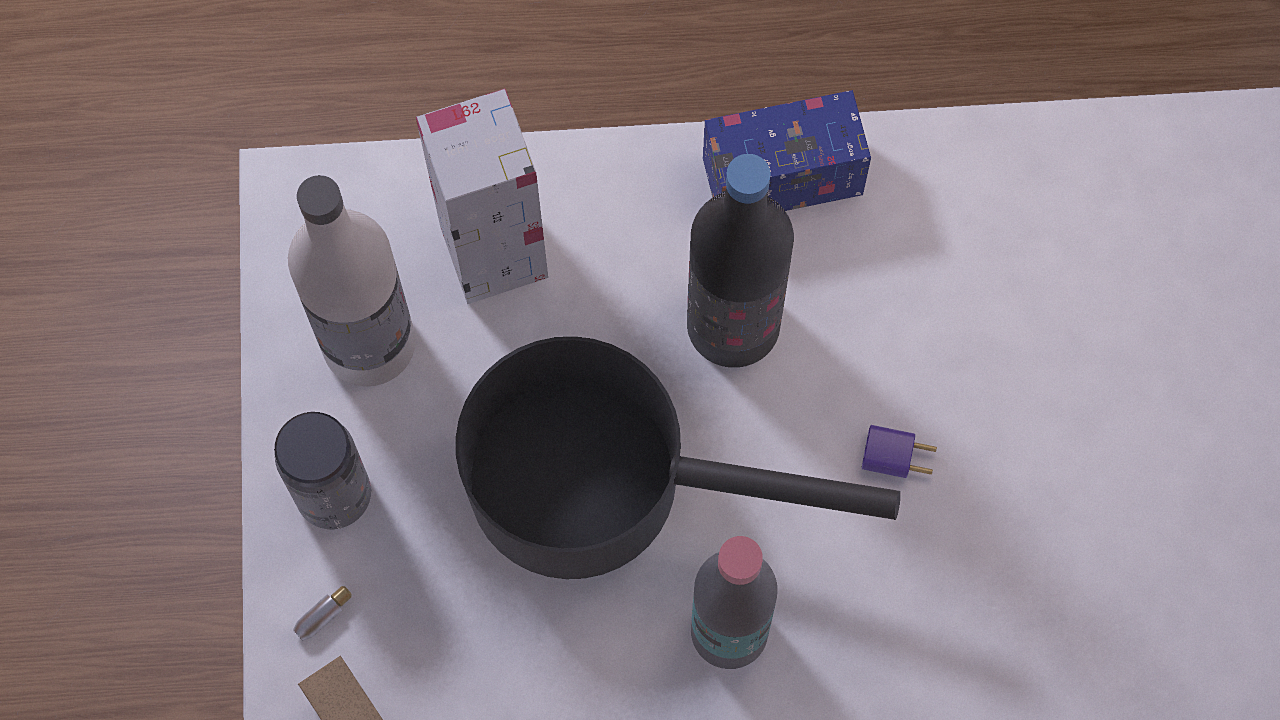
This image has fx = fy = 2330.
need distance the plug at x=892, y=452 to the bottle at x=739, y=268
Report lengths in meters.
The vector from the plug at x=892, y=452 to the bottle at x=739, y=268 has a length of 0.24 meters.
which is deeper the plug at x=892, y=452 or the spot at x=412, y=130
Of the plug at x=892, y=452 and the spot at x=412, y=130, the more remote from the camera is the spot at x=412, y=130.
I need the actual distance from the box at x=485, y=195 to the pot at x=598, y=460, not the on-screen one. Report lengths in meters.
The segment joining the box at x=485, y=195 and the pot at x=598, y=460 has a length of 0.26 meters.
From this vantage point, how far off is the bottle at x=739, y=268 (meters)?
Relative to the camera, the bottle at x=739, y=268 sits at a depth of 1.68 meters.
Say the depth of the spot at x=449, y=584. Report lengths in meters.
The spot at x=449, y=584 lies at roughly 1.81 meters from the camera.
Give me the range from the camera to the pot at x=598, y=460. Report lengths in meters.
The pot at x=598, y=460 sits 1.84 meters from the camera.
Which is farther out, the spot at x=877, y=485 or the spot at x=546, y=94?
Of the spot at x=877, y=485 and the spot at x=546, y=94, the more distant from the viewpoint is the spot at x=546, y=94.
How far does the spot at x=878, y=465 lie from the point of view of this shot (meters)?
The spot at x=878, y=465 appears at a camera distance of 1.83 meters.
